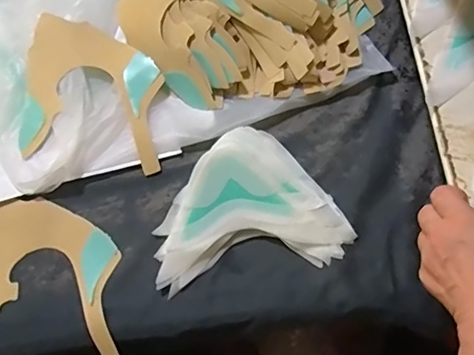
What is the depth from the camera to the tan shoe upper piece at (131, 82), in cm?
58.2
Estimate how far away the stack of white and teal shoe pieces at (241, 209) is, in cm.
53.0
